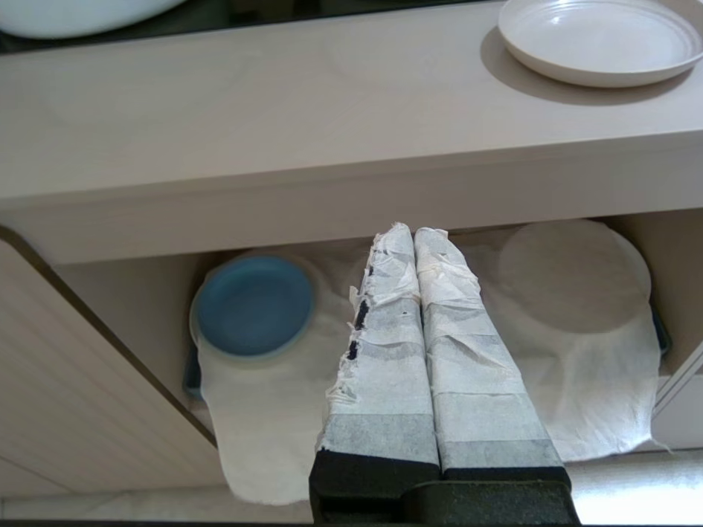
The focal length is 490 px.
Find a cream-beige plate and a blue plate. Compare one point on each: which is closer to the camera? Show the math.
Cream-beige plate: at (601, 43), depth ≈ 48.9 cm
Blue plate: at (254, 298), depth ≈ 85.4 cm
Depths: 48.9 < 85.4
Closer: cream-beige plate
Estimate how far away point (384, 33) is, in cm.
53.8
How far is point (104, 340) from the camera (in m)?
0.59
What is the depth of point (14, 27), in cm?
58.9
